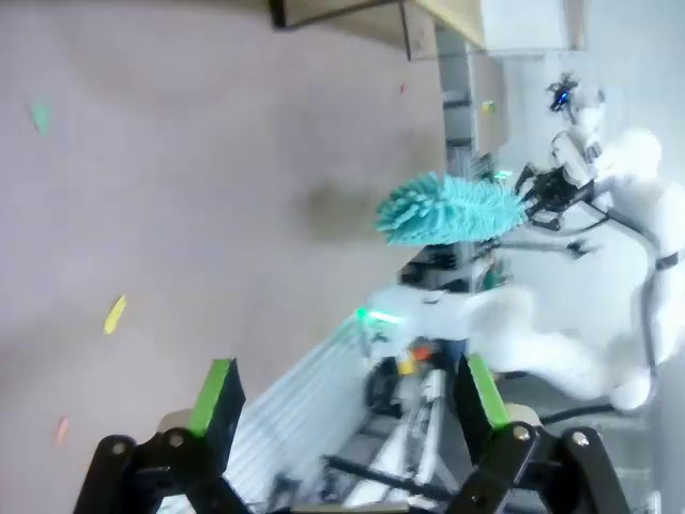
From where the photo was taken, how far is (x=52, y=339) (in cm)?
21.9

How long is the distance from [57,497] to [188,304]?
214mm

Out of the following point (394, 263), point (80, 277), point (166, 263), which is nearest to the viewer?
point (80, 277)

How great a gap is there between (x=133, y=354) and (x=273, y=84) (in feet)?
1.028

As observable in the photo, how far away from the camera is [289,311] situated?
46.1 cm

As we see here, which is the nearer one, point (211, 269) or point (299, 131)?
point (211, 269)

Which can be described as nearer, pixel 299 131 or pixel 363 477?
pixel 299 131

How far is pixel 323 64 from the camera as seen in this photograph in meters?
0.472

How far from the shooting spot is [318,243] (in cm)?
50.1

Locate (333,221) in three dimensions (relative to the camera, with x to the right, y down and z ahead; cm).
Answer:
(-1.2, -5.7, 52.6)

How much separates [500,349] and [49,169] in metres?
0.811

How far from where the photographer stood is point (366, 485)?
871mm

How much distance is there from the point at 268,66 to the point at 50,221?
28.2cm

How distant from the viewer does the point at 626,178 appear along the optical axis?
0.561 meters

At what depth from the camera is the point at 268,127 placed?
1.309 ft

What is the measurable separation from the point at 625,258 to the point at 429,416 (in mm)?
2613

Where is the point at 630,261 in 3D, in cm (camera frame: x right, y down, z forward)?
(243.9, -0.8, 264.3)

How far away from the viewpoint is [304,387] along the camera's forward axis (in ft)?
2.469

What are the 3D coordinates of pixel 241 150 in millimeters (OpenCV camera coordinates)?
(-101, -113, 370)

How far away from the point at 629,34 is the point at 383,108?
3.291 meters

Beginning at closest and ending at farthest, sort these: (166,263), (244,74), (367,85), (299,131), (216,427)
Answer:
(216,427)
(166,263)
(244,74)
(299,131)
(367,85)

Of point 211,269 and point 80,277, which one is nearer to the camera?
point 80,277

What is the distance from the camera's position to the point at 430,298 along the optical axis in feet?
3.078
